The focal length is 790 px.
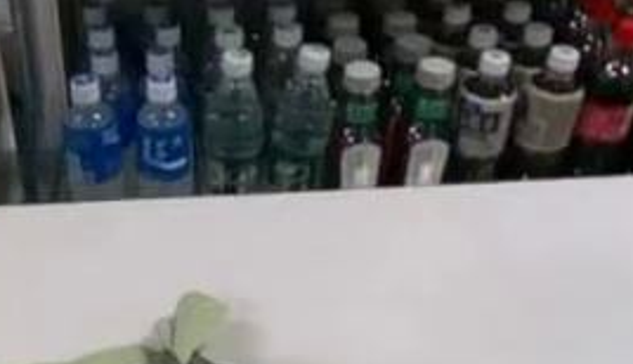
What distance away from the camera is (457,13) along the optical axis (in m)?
0.89

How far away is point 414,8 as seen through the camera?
0.93 metres

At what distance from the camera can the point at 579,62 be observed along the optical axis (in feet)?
2.71

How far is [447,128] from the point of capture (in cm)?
81.0

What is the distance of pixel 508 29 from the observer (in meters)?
0.89
